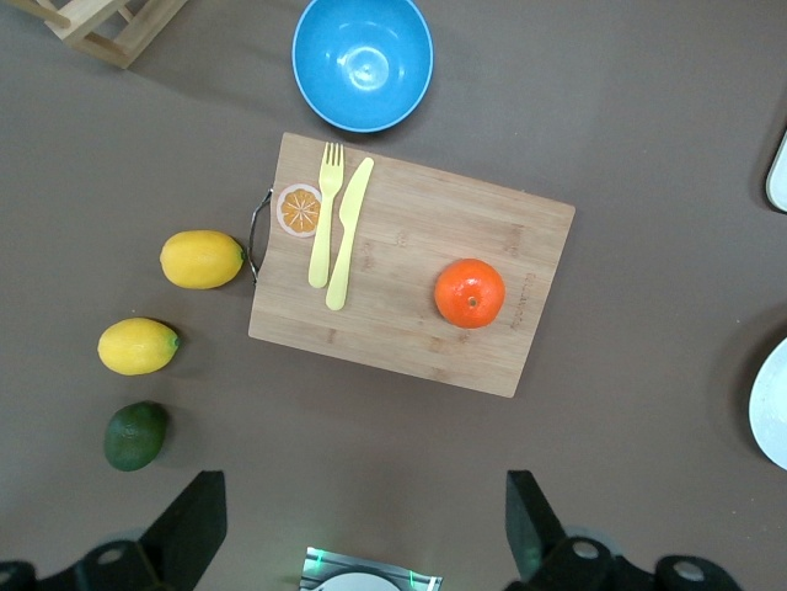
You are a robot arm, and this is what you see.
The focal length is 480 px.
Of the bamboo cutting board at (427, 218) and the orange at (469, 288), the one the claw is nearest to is the orange.
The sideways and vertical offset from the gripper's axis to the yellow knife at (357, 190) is 1.3 inches left and 5.9 inches up.
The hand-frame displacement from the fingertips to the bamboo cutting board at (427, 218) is 1.7 inches right, 4.7 inches up and 14.9 inches forward.
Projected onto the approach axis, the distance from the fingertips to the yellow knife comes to 14.6 inches.
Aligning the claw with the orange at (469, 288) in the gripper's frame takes 3.3 inches right and 1.8 inches up.
